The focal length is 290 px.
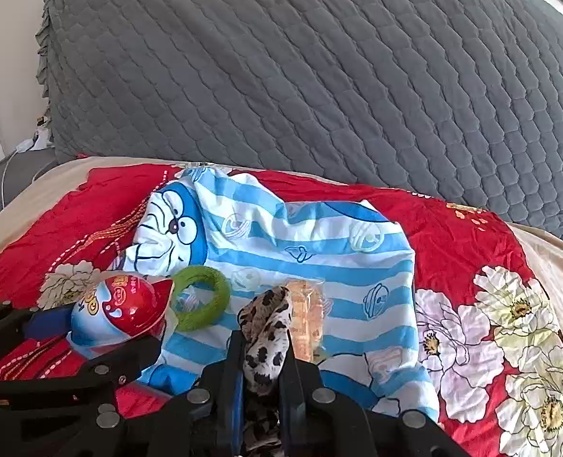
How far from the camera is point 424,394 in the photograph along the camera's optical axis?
0.159m

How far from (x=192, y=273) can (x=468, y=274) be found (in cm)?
34.0

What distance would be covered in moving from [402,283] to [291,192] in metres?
0.243

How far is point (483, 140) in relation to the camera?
0.470m

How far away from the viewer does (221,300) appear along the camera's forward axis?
0.274m

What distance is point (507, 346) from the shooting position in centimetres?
23.7

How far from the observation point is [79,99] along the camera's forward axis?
0.538 m

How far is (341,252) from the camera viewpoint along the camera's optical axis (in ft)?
1.037

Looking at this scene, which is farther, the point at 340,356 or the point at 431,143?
the point at 431,143

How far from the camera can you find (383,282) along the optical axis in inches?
11.34

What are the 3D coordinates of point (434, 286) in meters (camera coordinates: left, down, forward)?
(-0.186, 0.065, 0.316)

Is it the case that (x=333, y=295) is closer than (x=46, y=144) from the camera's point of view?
Yes

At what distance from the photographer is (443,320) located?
10.93 inches

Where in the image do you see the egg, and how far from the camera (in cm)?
[122,312], 13.7 cm

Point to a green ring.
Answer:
[200,296]

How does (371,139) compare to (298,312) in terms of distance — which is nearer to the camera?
(298,312)

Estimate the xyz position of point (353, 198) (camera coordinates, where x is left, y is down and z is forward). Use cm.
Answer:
(-11.3, -4.8, 44.8)

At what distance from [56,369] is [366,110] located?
1.981 feet

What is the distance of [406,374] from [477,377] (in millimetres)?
114
